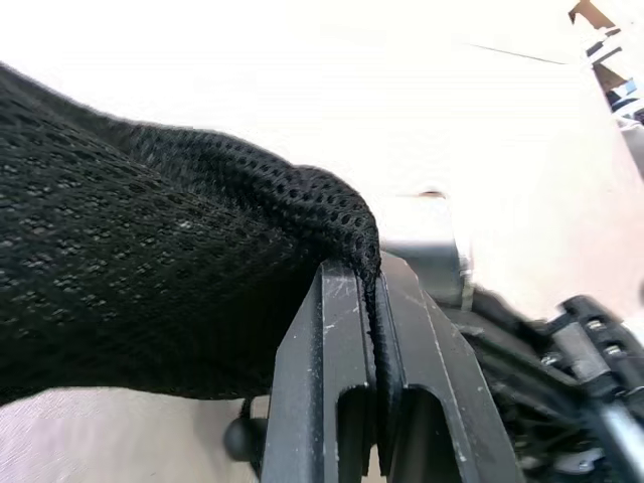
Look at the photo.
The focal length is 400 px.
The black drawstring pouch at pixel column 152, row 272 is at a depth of 7 cm.
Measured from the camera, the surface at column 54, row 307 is 6 cm away.
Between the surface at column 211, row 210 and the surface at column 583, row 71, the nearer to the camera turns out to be the surface at column 211, row 210.
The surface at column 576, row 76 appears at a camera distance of 52 cm.
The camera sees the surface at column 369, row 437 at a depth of 6 cm.
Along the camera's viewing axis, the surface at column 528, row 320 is 13 cm out.
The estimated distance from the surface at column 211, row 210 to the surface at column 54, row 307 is 3 cm.
